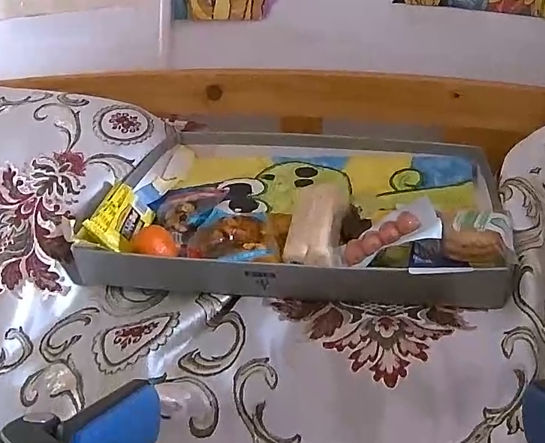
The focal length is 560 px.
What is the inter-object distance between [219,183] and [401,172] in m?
0.196

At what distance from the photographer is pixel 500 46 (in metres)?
0.632

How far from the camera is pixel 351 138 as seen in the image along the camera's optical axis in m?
0.620

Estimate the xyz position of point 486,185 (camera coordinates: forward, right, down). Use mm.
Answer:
(520, 208, -36)

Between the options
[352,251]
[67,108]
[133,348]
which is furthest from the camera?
[67,108]

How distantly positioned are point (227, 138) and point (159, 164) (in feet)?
0.294

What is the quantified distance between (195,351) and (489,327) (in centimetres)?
20.5

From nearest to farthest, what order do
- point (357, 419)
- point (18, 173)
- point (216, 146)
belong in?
point (357, 419) → point (18, 173) → point (216, 146)

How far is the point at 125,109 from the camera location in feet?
2.073

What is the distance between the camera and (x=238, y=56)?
0.712 meters

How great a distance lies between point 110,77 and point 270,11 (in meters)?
0.220

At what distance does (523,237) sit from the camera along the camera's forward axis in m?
0.403

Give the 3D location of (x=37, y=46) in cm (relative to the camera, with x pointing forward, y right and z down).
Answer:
(77.0, -35.9, -26.3)

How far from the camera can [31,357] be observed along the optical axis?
401mm

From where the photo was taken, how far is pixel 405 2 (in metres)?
0.645

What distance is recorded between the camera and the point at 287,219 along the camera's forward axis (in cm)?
50.8

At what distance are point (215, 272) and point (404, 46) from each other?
0.405 meters

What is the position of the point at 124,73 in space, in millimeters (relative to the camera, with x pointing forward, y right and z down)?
(686, -192, -189)

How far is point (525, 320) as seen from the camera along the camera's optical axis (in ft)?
1.143

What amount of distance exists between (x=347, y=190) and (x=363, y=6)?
0.253 metres

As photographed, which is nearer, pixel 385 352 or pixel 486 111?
pixel 385 352

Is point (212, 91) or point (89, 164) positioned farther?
point (212, 91)
